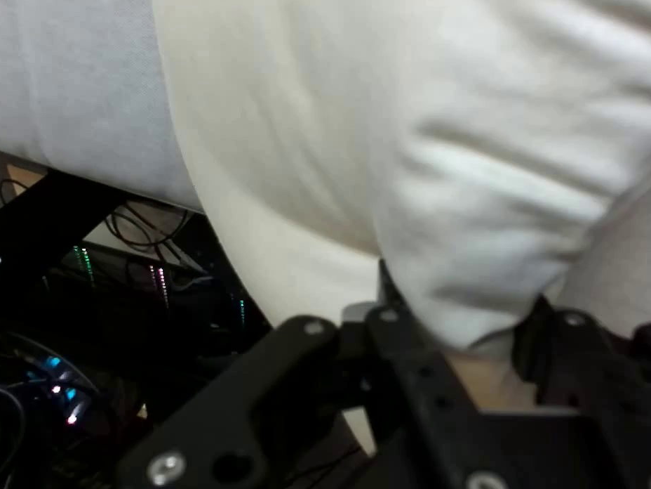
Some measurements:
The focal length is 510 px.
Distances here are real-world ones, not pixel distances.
The Euclidean distance from pixel [132, 140] to pixel [186, 267] measures 471 mm.
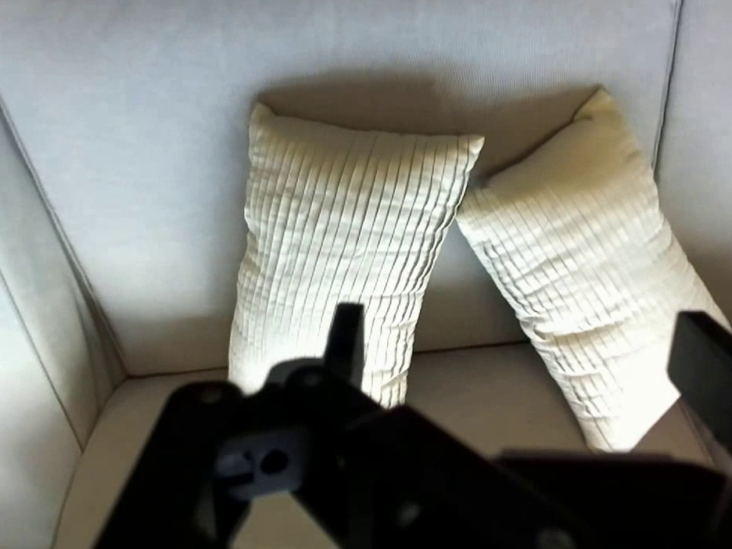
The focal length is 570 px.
The Euclidean distance from pixel [77, 31] to pixel [618, 251] measures 707 mm.
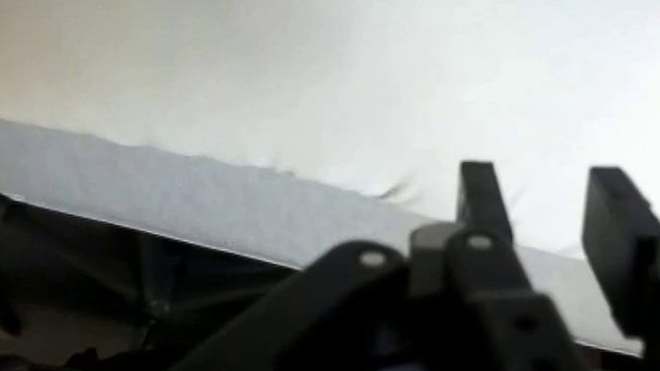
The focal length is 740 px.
The Euclidean distance from pixel [47, 57] to pixel [82, 313] measures 1884 mm.
